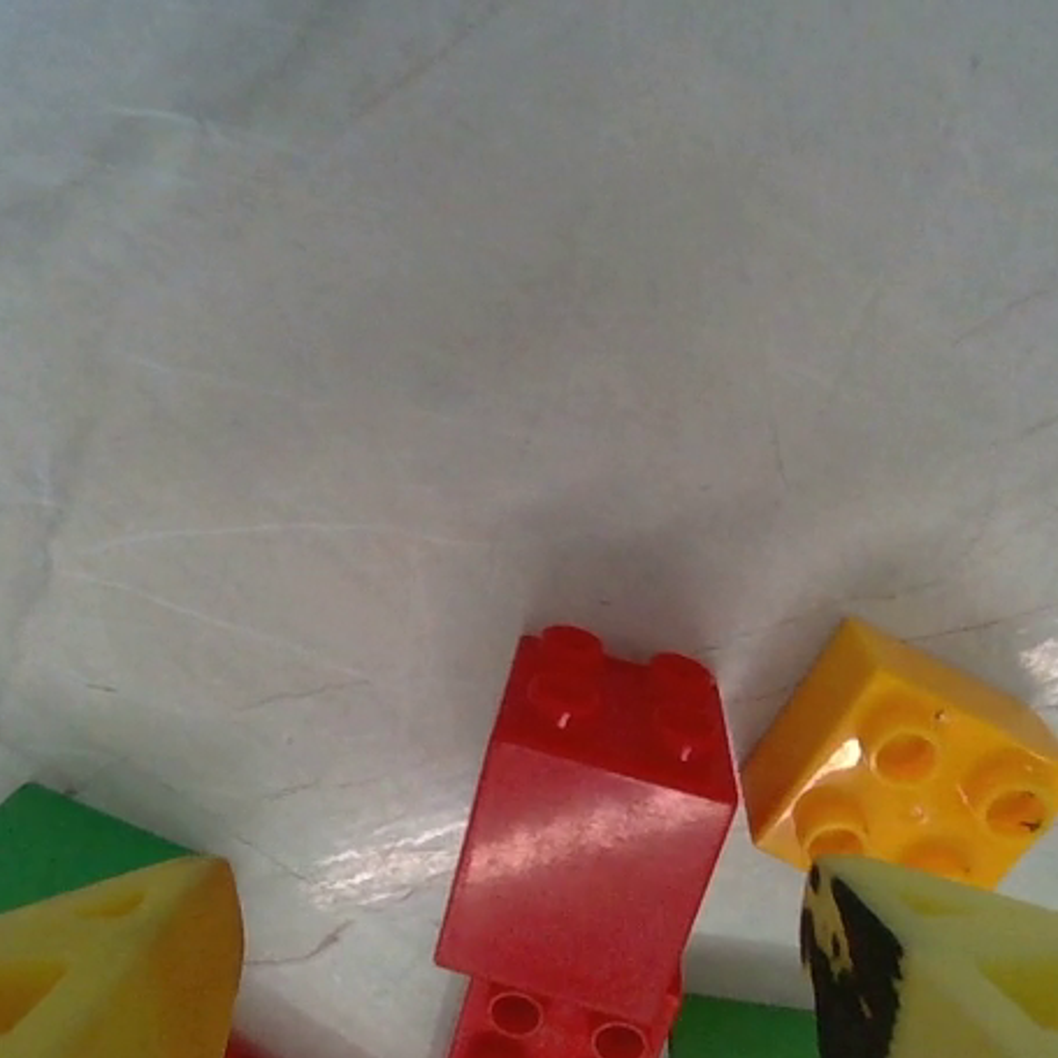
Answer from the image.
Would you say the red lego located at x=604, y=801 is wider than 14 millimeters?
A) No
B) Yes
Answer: B
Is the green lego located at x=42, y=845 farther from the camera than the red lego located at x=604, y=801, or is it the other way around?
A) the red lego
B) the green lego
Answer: B
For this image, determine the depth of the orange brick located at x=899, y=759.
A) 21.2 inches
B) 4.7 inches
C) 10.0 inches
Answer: B
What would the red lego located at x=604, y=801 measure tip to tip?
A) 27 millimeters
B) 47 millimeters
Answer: B
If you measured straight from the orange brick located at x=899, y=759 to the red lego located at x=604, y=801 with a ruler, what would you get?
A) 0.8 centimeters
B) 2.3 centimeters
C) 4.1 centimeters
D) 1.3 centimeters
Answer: C
